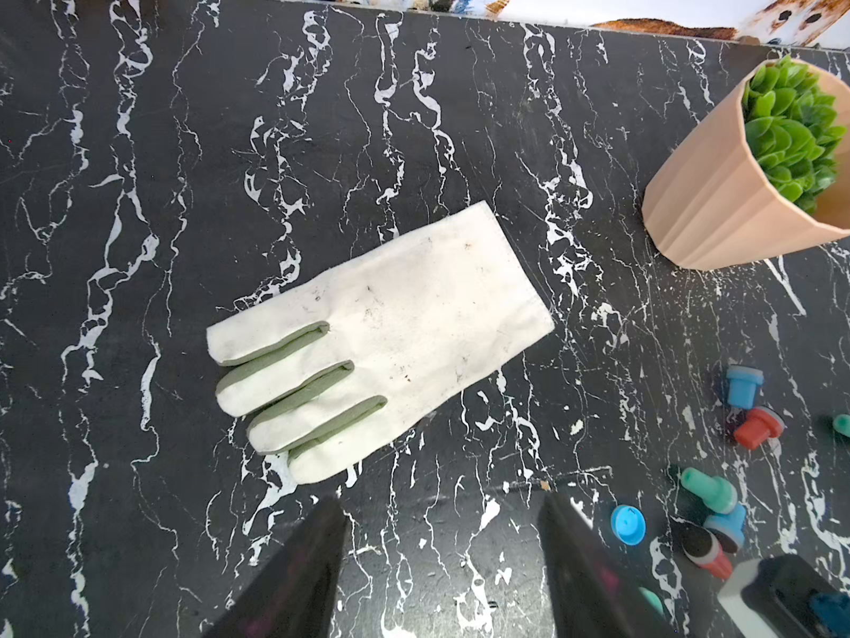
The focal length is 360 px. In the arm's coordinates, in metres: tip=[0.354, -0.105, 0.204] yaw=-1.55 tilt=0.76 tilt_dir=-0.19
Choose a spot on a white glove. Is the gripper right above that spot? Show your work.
White glove: at (381, 337)
Where the gripper would land: (398, 451)
Gap right in the picture ≈ -0.016 m
Gap up in the picture ≈ 0.081 m
Picture right, in the arm's axes = (cos(yaw), sin(yaw)) = (cos(-1.55), sin(-1.55)) = (0.021, -1.000)
Picture up, in the arm's axes = (-sin(yaw), cos(yaw)) = (1.000, 0.021)
Move = gap right × picture right + gap up × picture up = -0.016 × (0.021, -1.000) + 0.081 × (1.000, 0.021) = (0.081, 0.018) m
Target = tip + move = (0.354, -0.105) + (0.081, 0.018) = (0.435, -0.087) m
Length of the move = √(0.081² + 0.018²) = 0.083 m
Lined up (within 0.02 m)? 0.083 ≥ 0.02, so no
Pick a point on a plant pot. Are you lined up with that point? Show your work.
Plant pot: at (717, 216)
Where the gripper would land: (398, 451)
Gap right in the picture ≈ 0.239 m
Gap up in the picture ≈ 0.165 m
Picture right, in the arm's axes = (cos(yaw), sin(yaw)) = (cos(-1.55), sin(-1.55)) = (0.021, -1.000)
Picture up, in the arm's axes = (-sin(yaw), cos(yaw)) = (1.000, 0.021)
Move = gap right × picture right + gap up × picture up = 0.239 × (0.021, -1.000) + 0.165 × (1.000, 0.021) = (0.170, -0.236) m
Target = tip + move = (0.354, -0.105) + (0.170, -0.236) = (0.524, -0.341) m
Length of the move = √(0.170² + (-0.236)²) = 0.291 m
Lined up (within 0.02 m)? 0.291 ≥ 0.02, so no
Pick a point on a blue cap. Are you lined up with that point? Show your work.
Blue cap: at (629, 521)
Where the gripper would land: (398, 451)
Gap right in the picture ≈ 0.189 m
Gap up in the picture ≈ -0.054 m
Picture right, in the arm's axes = (cos(yaw), sin(yaw)) = (cos(-1.55), sin(-1.55)) = (0.021, -1.000)
Picture up, in the arm's axes = (-sin(yaw), cos(yaw)) = (1.000, 0.021)
Move = gap right × picture right + gap up × picture up = 0.189 × (0.021, -1.000) + (-0.054) × (1.000, 0.021) = (-0.050, -0.190) m
Target = tip + move = (0.354, -0.105) + (-0.050, -0.190) = (0.304, -0.295) m
Length of the move = √((-0.050)² + (-0.190)²) = 0.196 m
Lined up (within 0.02 m)? 0.196 ≥ 0.02, so no
